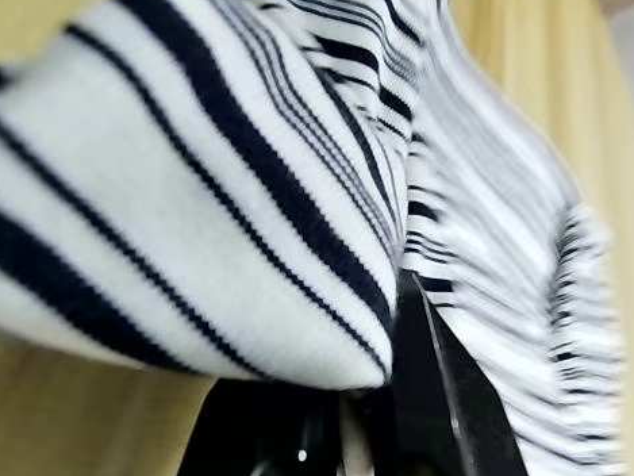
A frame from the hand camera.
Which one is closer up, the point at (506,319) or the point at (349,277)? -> point at (349,277)
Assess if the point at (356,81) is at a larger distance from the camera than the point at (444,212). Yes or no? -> No
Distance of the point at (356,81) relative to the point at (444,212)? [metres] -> 0.076
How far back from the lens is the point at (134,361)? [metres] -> 0.057
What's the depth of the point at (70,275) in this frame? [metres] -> 0.055
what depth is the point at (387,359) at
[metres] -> 0.059
